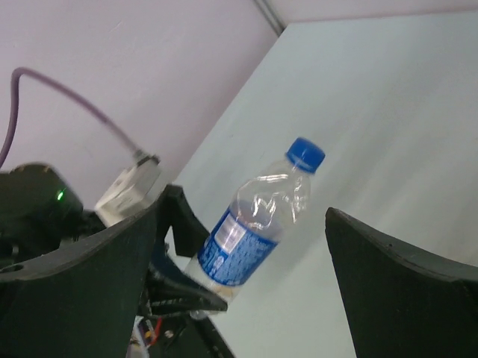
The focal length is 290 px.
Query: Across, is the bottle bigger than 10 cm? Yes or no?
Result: no
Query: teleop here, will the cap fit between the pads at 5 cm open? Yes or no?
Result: yes
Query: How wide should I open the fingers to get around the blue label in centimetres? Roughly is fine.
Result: roughly 6 cm
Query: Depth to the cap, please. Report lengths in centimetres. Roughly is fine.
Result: roughly 24 cm
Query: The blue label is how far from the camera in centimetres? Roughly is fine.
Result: roughly 29 cm
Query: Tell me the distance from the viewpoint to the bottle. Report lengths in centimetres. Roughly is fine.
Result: roughly 27 cm
